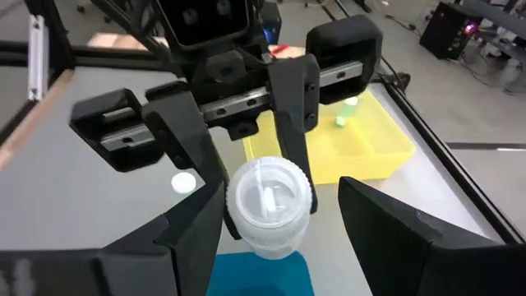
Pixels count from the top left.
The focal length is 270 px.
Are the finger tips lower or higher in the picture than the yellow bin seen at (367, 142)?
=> lower
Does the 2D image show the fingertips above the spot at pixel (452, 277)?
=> yes
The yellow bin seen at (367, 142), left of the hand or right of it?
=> right
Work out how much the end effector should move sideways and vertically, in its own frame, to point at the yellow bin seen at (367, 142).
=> 18.0 centimetres right / 10.7 centimetres down
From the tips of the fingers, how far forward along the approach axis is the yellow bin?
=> roughly 35.8 centimetres
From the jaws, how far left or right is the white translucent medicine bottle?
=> 0.8 centimetres left
